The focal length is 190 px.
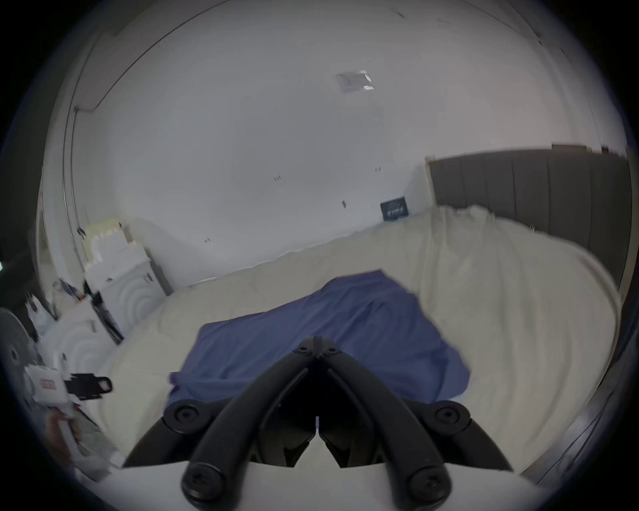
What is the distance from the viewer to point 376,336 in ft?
1.07

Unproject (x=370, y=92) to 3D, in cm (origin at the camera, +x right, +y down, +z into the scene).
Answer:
(33.2, -105.5, 89.5)

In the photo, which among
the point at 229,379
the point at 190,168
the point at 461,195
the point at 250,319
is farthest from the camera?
the point at 190,168

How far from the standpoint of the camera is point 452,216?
721mm

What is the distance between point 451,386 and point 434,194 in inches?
44.43

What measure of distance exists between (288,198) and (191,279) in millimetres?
1025

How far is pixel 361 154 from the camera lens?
1.04 m

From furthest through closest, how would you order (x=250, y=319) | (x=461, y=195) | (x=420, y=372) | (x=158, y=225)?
(x=158, y=225) → (x=461, y=195) → (x=250, y=319) → (x=420, y=372)

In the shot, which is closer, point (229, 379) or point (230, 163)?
point (229, 379)

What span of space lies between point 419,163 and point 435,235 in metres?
0.71

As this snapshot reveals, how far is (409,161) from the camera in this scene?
1.05 m

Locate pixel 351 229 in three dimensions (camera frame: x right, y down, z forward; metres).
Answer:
(0.202, -0.167, 1.189)

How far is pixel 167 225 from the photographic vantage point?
3.813ft

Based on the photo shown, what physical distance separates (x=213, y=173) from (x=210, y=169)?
3.3 centimetres

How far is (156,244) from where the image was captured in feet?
3.97

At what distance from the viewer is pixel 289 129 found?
986 mm

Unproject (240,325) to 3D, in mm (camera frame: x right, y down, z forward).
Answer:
(-239, 210, 514)

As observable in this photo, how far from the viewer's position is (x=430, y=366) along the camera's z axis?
0.23 meters

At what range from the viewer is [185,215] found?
1.14 meters

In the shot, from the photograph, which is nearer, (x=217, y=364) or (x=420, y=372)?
(x=420, y=372)

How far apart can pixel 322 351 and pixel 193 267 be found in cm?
154.5

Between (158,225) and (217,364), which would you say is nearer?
(217,364)

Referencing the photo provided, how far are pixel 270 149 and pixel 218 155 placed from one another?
36.9 cm
